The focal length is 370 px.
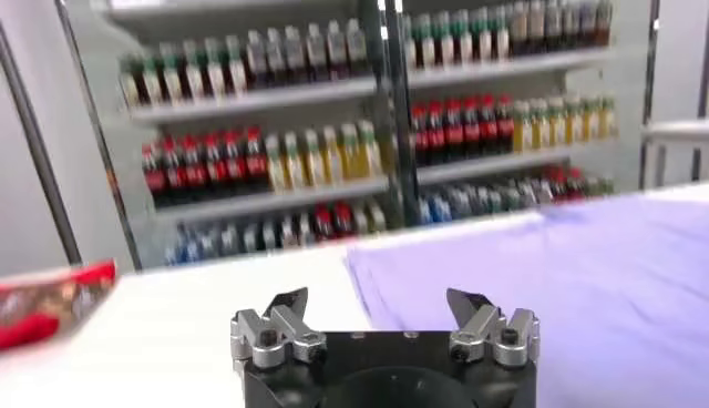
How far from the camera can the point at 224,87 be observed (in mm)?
1267

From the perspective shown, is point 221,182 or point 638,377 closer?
point 638,377

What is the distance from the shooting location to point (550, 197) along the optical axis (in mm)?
1465

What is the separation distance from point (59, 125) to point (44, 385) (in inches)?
73.49

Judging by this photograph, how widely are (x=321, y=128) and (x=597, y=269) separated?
131.1 cm

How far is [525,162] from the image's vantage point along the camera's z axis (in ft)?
4.667

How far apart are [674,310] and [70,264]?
2.314 m

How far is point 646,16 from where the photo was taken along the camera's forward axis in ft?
4.255

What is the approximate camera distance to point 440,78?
1335mm

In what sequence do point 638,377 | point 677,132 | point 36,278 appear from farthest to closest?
point 677,132, point 36,278, point 638,377

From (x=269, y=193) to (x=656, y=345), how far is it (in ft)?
3.911

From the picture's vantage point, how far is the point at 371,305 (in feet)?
1.336

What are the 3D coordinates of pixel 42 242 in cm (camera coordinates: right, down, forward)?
(-155.7, 16.2, 180.4)

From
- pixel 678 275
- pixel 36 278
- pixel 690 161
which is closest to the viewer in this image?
pixel 678 275

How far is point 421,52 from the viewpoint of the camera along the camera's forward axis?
4.361ft

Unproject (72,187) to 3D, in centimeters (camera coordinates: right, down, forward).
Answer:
(-140.3, -10.8, 179.8)

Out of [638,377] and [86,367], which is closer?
[638,377]

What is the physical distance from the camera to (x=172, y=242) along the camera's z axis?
1.425 metres

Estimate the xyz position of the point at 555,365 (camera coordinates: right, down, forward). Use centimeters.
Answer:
(15.8, 12.2, 28.5)

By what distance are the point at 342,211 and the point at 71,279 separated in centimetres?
98.1

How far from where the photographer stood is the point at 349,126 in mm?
1383

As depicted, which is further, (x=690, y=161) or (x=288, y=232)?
(x=690, y=161)

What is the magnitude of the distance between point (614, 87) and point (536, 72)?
342mm
